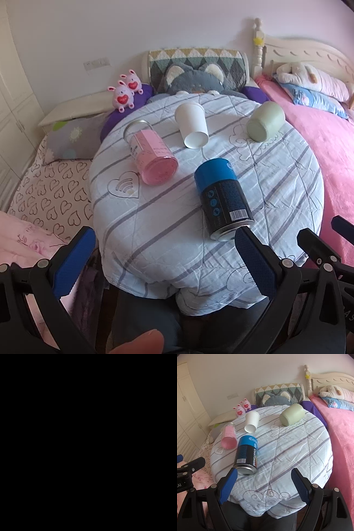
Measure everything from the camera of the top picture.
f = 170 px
### how far the pale green cup @ (266,121) from the pink cup @ (151,152)
(in millimeters) Roughly is fine. Reply in plain English.
262 millimeters

### Can you tell if the heart-patterned mattress @ (51,188) is closer to the camera than the pink cup @ (151,152)?
No

### Depth reading at the white paper cup @ (192,125)? (in millimeters) Roughly is fine. Reply in plain English.
Approximately 327 millimeters.

### Say how far the round table @ (290,191) is from the heart-patterned mattress @ (51,188). (in millimeters) Roughly is fine. Reply in plain English.
Close to 1186 millimeters.

### quick q: the pale green cup @ (266,121) farther from cam than the round table @ (290,191)?
Yes

### depth of the spot at (56,61)
(in millimeters) Roughly is fine. Reply in plain English.
About 987 millimeters from the camera.

